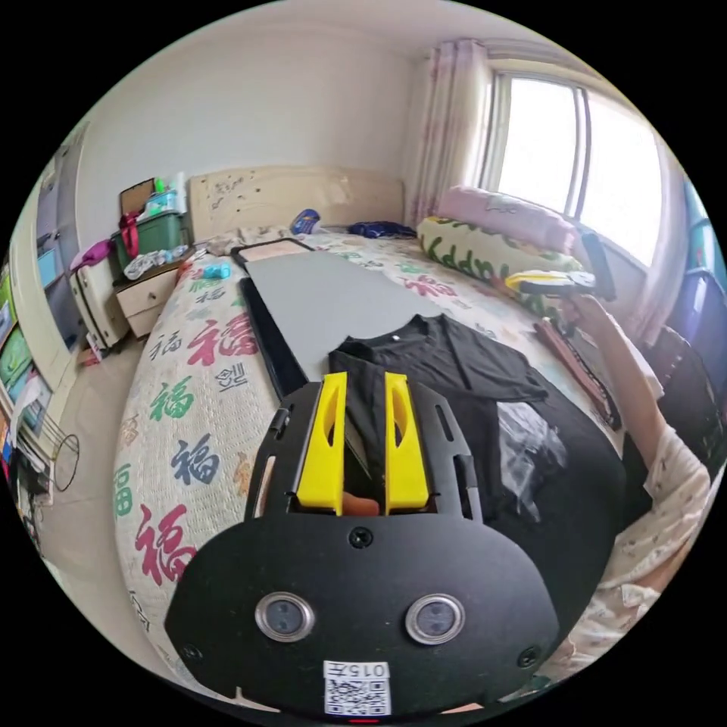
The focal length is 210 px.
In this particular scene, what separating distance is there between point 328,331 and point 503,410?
1.783ft

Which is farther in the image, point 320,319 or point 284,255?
point 284,255

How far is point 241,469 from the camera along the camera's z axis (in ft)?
1.070

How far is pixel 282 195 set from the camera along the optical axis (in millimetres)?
1829

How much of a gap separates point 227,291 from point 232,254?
868mm

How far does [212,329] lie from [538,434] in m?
1.061

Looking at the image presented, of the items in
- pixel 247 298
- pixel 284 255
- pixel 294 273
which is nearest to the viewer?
pixel 247 298

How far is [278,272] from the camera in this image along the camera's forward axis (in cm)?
107.0

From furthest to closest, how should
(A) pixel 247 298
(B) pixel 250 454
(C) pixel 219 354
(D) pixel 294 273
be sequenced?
(D) pixel 294 273 → (A) pixel 247 298 → (C) pixel 219 354 → (B) pixel 250 454

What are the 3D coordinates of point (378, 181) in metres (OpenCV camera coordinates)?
(0.156, -2.579, 2.210)

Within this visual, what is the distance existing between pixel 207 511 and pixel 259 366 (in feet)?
1.202

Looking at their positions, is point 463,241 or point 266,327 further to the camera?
point 463,241

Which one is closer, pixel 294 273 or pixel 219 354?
pixel 219 354

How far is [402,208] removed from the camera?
261.3cm

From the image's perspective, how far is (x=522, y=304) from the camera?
3.828 feet

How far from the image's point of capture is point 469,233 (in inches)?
52.82

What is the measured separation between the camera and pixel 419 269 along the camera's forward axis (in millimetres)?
1353

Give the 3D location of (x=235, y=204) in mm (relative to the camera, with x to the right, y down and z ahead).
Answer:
(-1435, -1830, 1626)

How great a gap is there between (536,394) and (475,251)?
4.195 feet

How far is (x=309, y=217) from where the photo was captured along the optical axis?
6.946 feet

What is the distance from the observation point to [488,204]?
1.207 meters

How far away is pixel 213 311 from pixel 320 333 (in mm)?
528

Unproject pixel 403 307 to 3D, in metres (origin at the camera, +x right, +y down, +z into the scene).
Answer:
(0.147, -0.258, 0.831)
